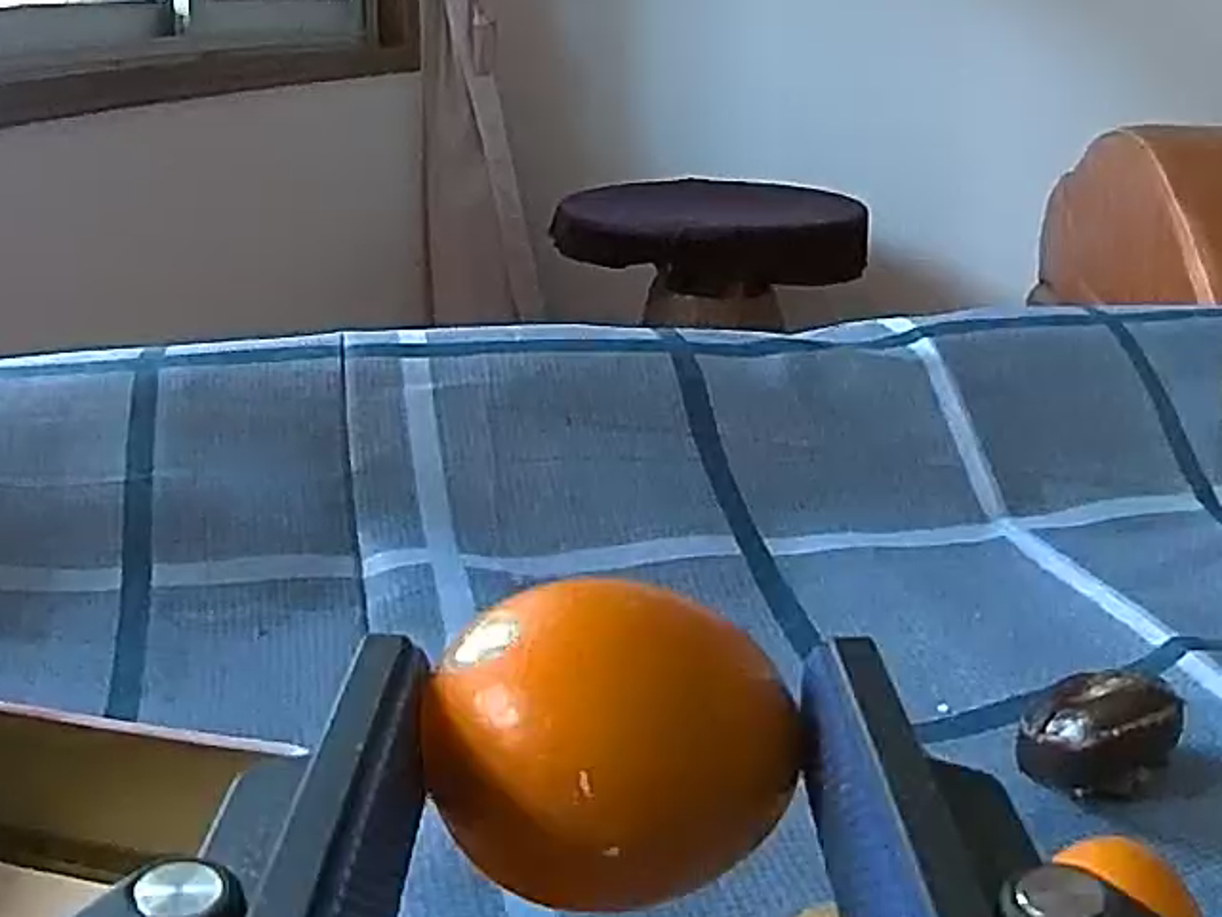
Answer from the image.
depth of the stool located at (715, 243): 214.9 centimetres
depth of the orange located at (611, 733): 10.2 centimetres
required jaw opening for the orange located at (611, 733): 3.5 centimetres
